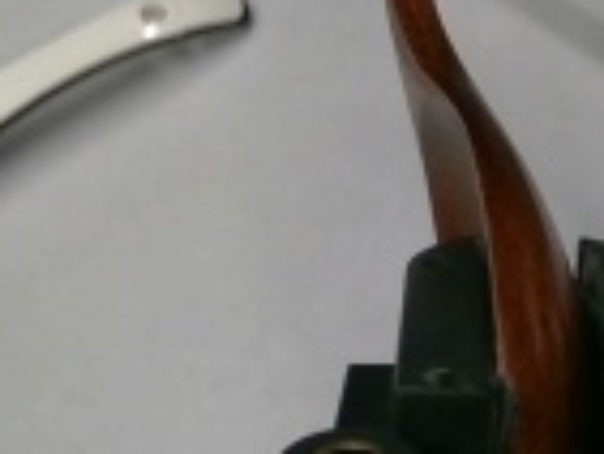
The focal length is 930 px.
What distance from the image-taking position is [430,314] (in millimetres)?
85

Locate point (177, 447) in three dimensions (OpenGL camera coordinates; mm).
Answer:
(-21, -39, -167)

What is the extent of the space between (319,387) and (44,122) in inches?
3.84

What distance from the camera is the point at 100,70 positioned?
0.211 metres

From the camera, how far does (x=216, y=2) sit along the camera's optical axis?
0.218 metres

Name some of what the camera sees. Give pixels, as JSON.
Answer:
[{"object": "brown wooden spoon", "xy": [439, 53]}]

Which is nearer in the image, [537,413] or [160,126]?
[537,413]

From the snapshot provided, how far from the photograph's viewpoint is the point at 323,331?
0.170 m

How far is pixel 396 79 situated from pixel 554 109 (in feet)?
0.115

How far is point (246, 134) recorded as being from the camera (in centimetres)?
20.1

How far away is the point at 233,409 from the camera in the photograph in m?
0.168

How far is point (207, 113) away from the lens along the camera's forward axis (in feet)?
0.683

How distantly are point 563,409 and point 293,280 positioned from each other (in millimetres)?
102

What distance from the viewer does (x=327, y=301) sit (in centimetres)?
17.3

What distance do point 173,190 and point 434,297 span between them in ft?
0.389

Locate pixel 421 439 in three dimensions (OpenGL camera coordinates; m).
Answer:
(0.010, -0.017, -0.073)
